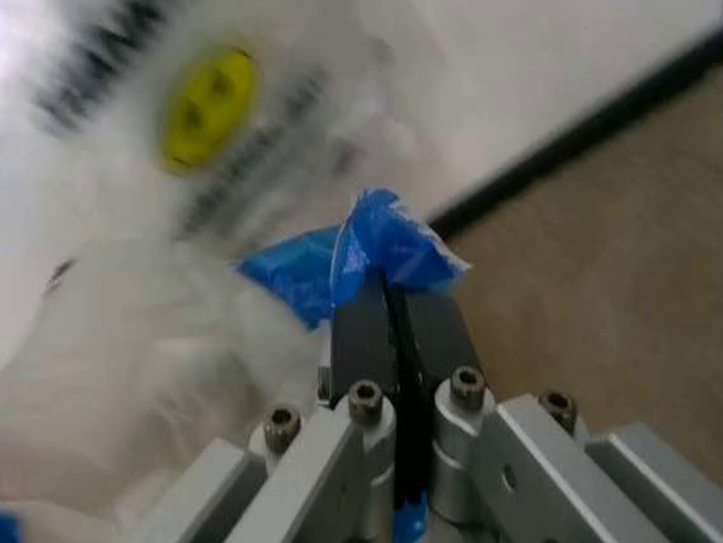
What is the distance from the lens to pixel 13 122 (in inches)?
13.87

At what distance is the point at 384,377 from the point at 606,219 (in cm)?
54.5

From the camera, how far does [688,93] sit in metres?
0.548

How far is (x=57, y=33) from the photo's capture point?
33.2cm

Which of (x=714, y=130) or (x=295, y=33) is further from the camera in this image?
(x=714, y=130)

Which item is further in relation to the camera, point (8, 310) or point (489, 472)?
point (8, 310)

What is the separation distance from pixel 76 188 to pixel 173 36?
0.500 feet

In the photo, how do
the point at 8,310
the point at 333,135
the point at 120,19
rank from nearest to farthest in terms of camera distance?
the point at 120,19, the point at 333,135, the point at 8,310

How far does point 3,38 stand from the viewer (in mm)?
325

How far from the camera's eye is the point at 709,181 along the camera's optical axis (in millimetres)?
503

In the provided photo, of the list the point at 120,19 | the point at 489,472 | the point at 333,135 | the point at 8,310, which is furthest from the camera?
the point at 8,310

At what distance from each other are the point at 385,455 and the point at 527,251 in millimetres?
537

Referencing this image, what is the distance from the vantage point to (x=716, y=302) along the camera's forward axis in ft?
1.496

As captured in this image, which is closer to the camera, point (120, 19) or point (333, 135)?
point (120, 19)

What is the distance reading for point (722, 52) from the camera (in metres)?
0.531

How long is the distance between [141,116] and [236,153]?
9.2cm

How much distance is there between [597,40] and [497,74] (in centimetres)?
11.8

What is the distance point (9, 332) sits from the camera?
0.619m

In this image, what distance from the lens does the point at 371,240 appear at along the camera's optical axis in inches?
5.28

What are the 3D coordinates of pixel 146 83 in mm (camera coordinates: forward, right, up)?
(370, -197, 129)

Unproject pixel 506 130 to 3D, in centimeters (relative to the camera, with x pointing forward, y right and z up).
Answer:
(55.0, 18.8, 13.8)

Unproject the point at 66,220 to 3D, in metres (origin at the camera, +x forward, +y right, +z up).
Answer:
(0.512, -0.381, 0.049)

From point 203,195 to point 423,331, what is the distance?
381 mm
